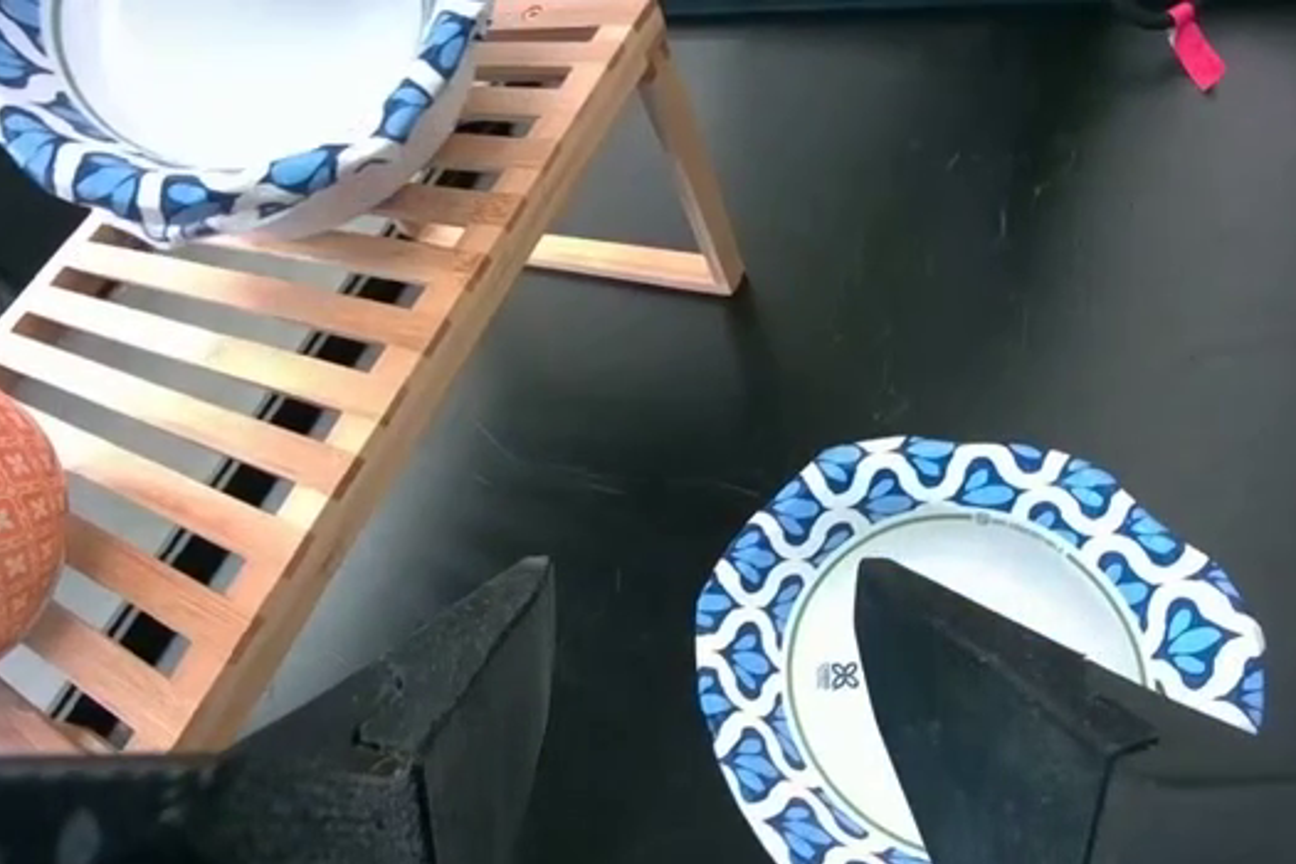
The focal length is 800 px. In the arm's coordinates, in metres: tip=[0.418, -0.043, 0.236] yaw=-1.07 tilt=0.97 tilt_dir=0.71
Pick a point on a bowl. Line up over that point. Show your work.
Bowl: pixel (201, 114)
Spot straight below the gripper: (845, 830)
Gap right in the picture ≈ -0.187 m
Gap up in the picture ≈ 0.228 m
Picture right, in the arm's axes = (cos(yaw), sin(yaw)) = (cos(-1.07), sin(-1.07)) = (0.480, -0.877)
Picture up, in the arm's axes = (-sin(yaw), cos(yaw)) = (0.877, 0.480)
Move = gap right × picture right + gap up × picture up = -0.187 × (0.480, -0.877) + 0.228 × (0.877, 0.480) = (0.110, 0.273) m
Goal = tip + move = (0.418, -0.043) + (0.110, 0.273) = (0.528, 0.230) m
Length of the move = √(0.110² + 0.273²) = 0.294 m
Lined up to begin with (within 0.02 m)? 0.294 ≥ 0.02, so no
